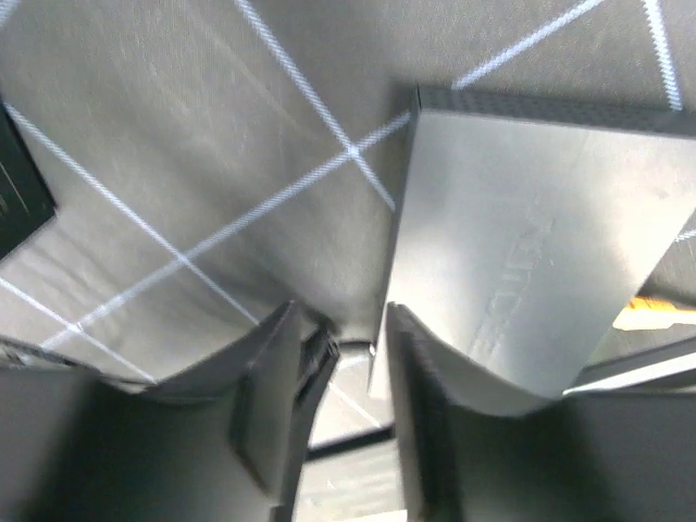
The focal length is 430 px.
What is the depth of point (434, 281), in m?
0.180
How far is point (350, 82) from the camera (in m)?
0.151
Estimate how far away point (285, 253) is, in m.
0.205
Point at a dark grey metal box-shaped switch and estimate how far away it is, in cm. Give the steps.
Location: (542, 209)
Endpoints: (398, 223), (657, 261)
Span in pixels = √((657 − 398)² + (261 − 223)²) = 262 px
True span ≈ 10.0 cm
Depth = focal length × true span ÷ span in pixels = 430 × 10.0 ÷ 262 = 16.4 cm
